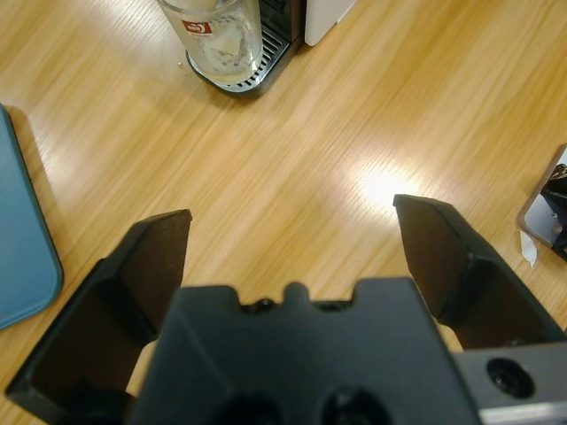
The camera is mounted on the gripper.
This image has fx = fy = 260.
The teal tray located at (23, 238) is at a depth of 26.2 cm.
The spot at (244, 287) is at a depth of 26.4 cm.
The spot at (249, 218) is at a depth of 26.7 cm.
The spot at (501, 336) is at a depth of 6.8 cm.
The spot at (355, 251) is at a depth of 26.6 cm.
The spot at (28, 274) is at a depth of 26.0 cm.
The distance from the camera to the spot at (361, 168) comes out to 27.0 cm.
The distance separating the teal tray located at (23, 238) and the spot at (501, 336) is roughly 38.1 cm.
